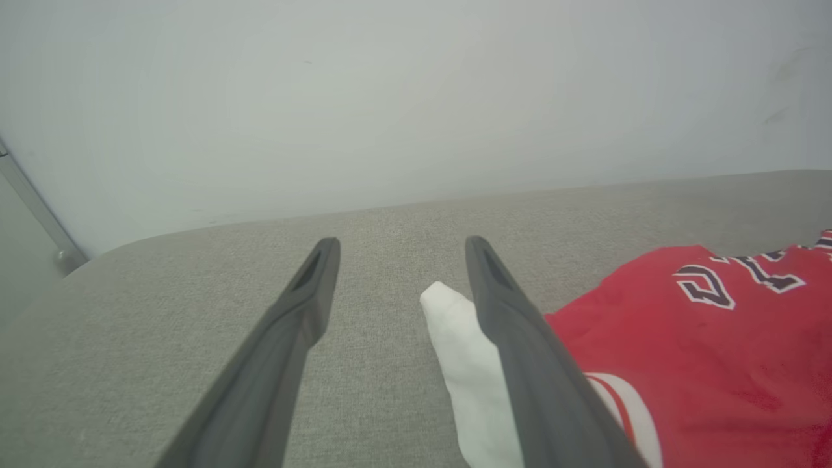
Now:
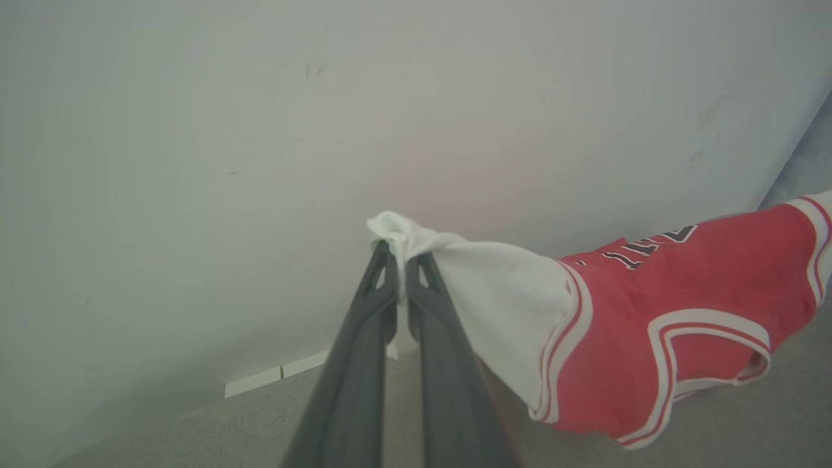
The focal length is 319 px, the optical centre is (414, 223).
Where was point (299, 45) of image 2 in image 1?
out of view
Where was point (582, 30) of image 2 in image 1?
out of view
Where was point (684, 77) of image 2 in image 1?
out of view
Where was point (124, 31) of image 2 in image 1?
out of view
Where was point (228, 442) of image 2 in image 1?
[253, 234]
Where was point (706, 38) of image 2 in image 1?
out of view
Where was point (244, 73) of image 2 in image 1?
out of view
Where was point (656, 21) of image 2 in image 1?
out of view
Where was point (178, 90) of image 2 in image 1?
out of view
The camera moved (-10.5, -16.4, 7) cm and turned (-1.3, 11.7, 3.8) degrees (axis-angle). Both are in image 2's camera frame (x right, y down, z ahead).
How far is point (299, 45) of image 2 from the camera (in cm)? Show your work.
Match in image 1: out of view, so can't triangulate
Estimated depth ≈ 25.0 cm
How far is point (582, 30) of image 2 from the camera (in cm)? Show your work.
Match in image 1: out of view, so can't triangulate
Estimated depth ≈ 31.3 cm
